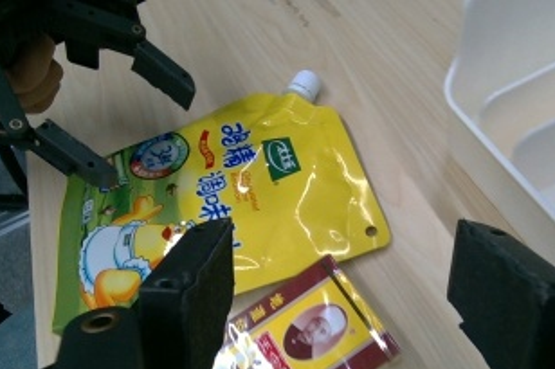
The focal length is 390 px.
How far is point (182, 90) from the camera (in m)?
0.239
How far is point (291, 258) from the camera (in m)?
0.214
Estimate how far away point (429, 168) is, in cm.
23.7
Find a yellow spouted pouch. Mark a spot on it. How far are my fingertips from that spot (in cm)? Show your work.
Where the fingertips would meet: at (335, 238), depth: about 11.2 cm
Yellow spouted pouch: at (258, 166), depth: about 24.6 cm
Ahead = object depth - fingertip depth = 24.6 - 11.2 = 13.4 cm
Right of the fingertips: about -3.7 cm
Down from the fingertips: about -3.8 cm
Straight-line distance = sqrt(ahead^2 + right^2 + down^2) = sqrt(13.4^2 + (-3.7)^2 + (-3.8)^2) = 14.4 cm
